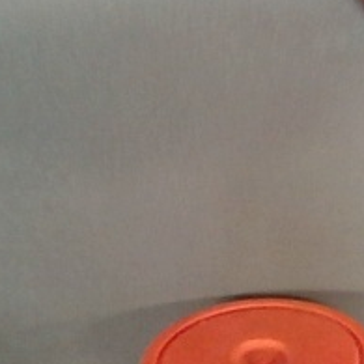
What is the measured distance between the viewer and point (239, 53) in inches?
5.75

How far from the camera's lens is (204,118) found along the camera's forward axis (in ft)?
0.496

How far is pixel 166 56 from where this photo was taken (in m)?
0.148

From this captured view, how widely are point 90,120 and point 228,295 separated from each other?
48 millimetres

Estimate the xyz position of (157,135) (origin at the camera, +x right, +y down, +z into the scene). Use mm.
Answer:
(-4, -9, 154)

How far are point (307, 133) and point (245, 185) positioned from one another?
1.7 centimetres

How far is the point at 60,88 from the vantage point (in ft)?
0.503

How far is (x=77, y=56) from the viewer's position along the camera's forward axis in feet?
0.495

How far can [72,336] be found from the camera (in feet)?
0.562

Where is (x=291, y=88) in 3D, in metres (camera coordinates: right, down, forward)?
(0.022, -0.019, 0.147)

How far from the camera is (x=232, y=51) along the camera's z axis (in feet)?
0.479

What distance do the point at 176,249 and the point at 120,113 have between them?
0.032m

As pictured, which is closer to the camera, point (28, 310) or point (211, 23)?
point (211, 23)

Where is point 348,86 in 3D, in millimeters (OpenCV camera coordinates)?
(34, -19, 145)

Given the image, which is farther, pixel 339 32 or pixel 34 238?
pixel 34 238

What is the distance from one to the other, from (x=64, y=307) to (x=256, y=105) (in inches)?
2.51

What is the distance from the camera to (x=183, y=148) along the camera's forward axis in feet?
0.504

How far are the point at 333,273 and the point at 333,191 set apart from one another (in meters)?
0.019

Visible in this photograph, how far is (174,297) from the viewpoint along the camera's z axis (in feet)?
0.541

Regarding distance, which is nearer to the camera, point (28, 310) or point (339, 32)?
point (339, 32)

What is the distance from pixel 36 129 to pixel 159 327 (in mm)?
51
